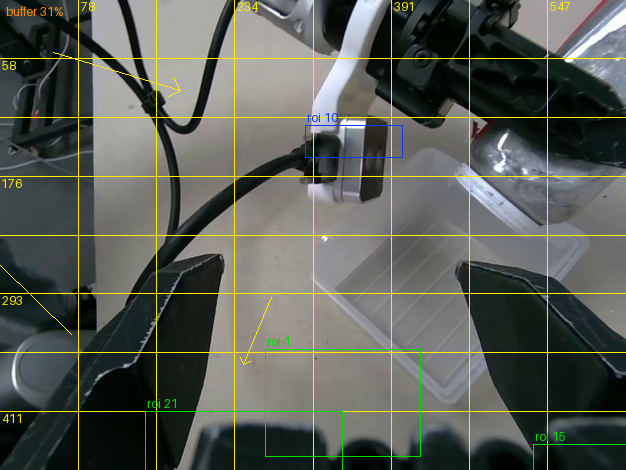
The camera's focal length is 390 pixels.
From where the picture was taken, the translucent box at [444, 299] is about 23 cm away.
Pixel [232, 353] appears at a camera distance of 24 cm.
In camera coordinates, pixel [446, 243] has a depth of 25 cm.
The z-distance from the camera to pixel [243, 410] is 22 cm.
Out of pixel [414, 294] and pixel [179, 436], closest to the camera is pixel [179, 436].
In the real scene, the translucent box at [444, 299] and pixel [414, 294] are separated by 2 cm, point to point.
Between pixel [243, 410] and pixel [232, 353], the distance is 3 cm.
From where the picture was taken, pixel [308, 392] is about 22 cm away.
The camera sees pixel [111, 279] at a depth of 28 cm.
